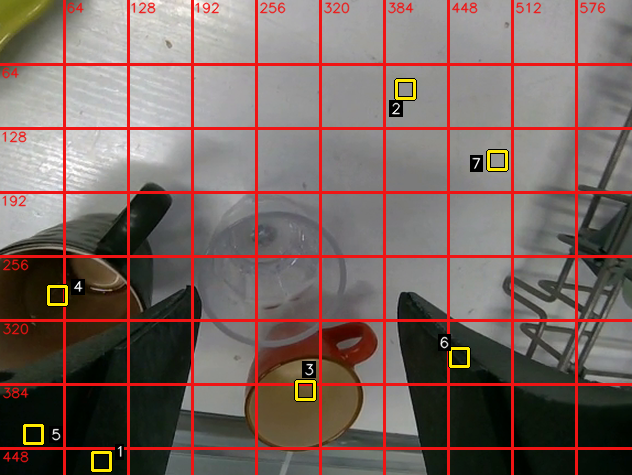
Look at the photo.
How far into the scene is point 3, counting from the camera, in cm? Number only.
26.3
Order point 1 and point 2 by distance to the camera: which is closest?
point 1
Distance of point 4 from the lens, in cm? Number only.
21.4
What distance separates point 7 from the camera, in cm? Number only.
26.5
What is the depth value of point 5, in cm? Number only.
6.3
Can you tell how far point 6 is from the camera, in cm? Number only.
8.7
